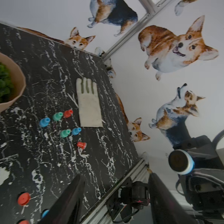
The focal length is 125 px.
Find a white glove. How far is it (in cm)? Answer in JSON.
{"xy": [88, 104], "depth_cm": 61.5}
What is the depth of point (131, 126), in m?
0.867
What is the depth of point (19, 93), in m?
0.307
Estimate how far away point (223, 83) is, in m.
0.563
